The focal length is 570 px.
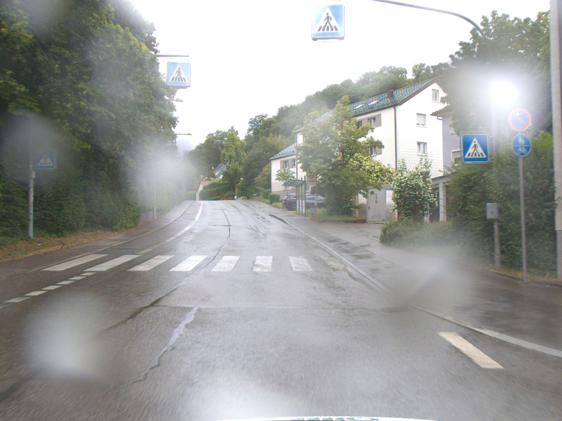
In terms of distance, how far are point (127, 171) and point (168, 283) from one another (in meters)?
17.0

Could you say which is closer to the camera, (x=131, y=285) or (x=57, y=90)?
(x=131, y=285)

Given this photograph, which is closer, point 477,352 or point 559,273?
point 477,352

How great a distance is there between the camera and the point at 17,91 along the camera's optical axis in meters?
15.7

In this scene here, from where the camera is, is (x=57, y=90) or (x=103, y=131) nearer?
(x=57, y=90)

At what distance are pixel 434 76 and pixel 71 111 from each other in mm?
9827

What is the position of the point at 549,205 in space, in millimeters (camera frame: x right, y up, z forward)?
(5274, 102, 10945)

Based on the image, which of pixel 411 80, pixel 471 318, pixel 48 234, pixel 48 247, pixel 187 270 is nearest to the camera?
pixel 471 318

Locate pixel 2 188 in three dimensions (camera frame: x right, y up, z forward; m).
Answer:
(-7.92, 0.58, 16.49)

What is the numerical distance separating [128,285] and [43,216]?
8.86m

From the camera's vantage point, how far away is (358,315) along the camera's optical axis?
8.12 metres

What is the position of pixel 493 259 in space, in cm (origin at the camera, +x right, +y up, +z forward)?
(491, -107, 1293)

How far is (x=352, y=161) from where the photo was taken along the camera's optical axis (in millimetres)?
47834

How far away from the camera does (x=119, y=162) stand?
25.8m

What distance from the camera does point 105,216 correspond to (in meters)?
25.1

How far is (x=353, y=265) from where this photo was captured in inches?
571

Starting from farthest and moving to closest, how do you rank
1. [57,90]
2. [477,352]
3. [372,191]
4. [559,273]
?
[372,191] → [57,90] → [559,273] → [477,352]

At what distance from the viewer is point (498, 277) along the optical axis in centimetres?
1186

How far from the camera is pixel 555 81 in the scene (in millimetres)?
10671

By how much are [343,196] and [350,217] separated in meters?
3.27

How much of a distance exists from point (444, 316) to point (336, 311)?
1.57 metres

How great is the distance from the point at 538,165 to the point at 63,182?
15413 mm

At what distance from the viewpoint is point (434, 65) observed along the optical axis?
12289mm
